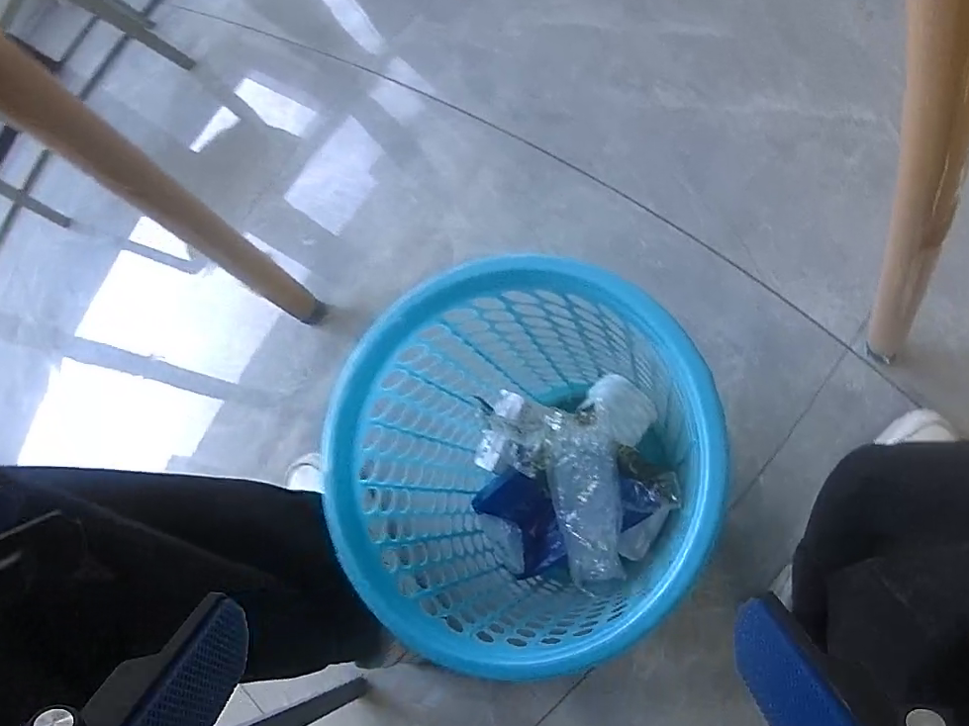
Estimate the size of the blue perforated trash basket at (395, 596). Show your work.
Physical size ≈ 27.6 cm
Edges: (526, 254), (526, 680)
Size in pixels = 680 - 254 = 426 px
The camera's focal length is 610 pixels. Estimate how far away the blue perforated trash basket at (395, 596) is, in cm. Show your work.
Distance = focal length * physical size / size in pixels = 610 * 27.6 / 426 = 39.5 cm
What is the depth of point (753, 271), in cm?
55.9
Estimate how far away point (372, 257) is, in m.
0.726
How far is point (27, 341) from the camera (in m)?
1.070
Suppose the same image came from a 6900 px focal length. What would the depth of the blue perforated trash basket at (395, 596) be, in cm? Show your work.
Distance = focal length * physical size / size in pixels = 6900 * 27.6 / 426 = 447.0 cm
